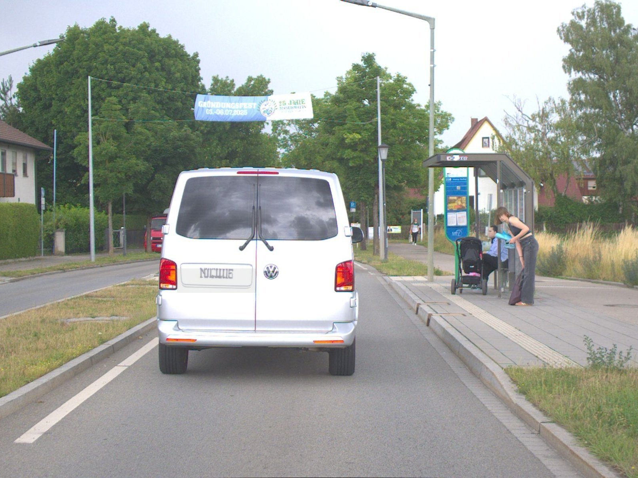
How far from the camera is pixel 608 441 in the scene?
8475 mm

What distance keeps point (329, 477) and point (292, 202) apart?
4.45 m

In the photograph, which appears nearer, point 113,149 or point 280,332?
point 280,332

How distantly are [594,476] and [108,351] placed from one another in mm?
7652

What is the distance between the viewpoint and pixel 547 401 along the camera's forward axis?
34.0 ft

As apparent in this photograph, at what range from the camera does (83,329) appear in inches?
701

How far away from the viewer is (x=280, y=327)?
11885mm

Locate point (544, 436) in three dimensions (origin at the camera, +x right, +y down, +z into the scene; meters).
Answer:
(1.59, 1.39, 9.65)

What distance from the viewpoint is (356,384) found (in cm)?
1231

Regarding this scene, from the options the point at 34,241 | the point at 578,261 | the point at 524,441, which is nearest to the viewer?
the point at 524,441

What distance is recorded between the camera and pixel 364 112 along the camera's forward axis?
54.4 m

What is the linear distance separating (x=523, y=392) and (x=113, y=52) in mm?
68600

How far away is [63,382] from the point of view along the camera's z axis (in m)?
11.7

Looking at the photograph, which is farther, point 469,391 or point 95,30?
point 95,30

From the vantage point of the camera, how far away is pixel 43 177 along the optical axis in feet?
249

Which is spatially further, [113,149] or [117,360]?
[113,149]

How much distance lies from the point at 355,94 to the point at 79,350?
42164mm

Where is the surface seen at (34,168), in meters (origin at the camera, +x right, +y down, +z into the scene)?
(-15.37, -3.80, 73.72)

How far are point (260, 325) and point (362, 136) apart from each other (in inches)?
1668

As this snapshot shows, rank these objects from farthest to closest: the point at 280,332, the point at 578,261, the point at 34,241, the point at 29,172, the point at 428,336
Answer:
the point at 29,172 > the point at 34,241 > the point at 578,261 > the point at 428,336 > the point at 280,332

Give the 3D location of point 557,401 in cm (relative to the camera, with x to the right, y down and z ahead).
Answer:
(180, 122, 1033)

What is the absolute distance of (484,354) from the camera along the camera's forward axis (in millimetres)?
13911

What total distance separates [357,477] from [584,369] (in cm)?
515
